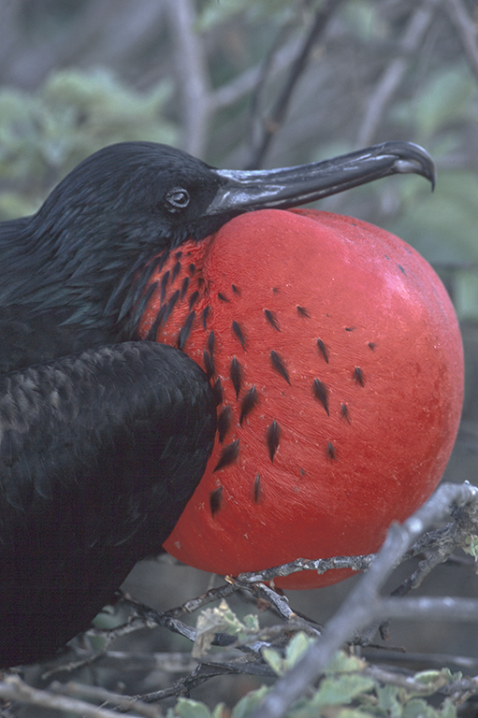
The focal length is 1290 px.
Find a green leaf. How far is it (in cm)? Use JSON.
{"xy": [221, 625], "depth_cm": 61.2}
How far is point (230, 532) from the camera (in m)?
0.71
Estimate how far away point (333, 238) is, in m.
0.72
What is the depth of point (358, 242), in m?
0.73
